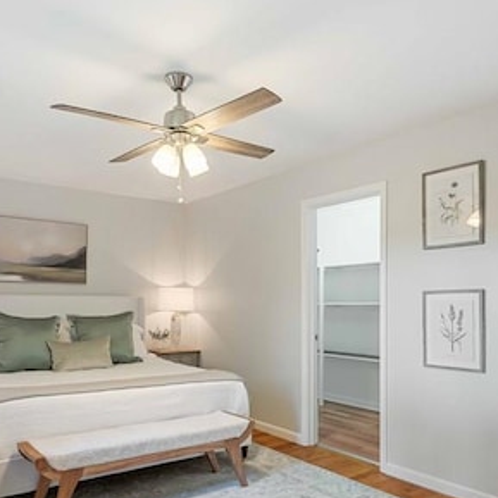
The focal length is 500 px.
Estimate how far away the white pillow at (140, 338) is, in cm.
467.2
